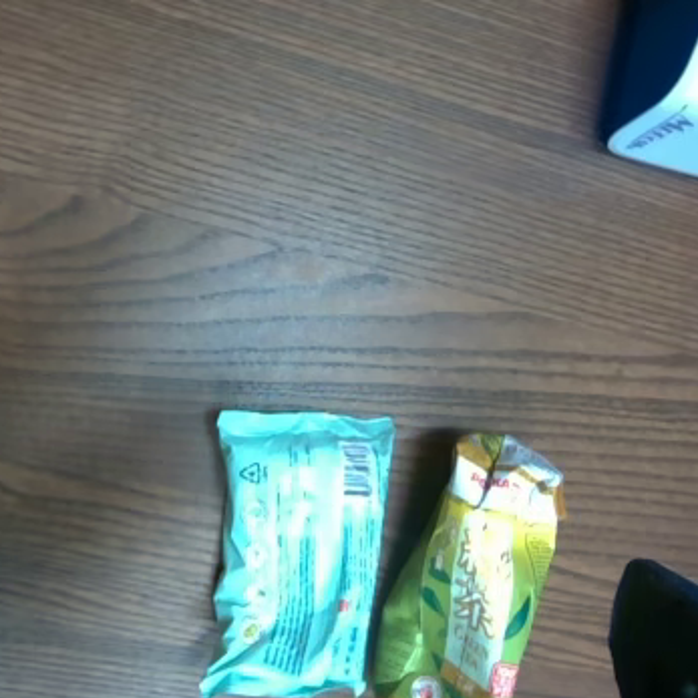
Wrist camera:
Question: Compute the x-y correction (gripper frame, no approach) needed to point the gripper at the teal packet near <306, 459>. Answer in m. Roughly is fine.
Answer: right 0.02 meters; down 0.09 meters

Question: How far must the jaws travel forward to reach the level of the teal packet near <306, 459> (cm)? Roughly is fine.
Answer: approximately 17 centimeters

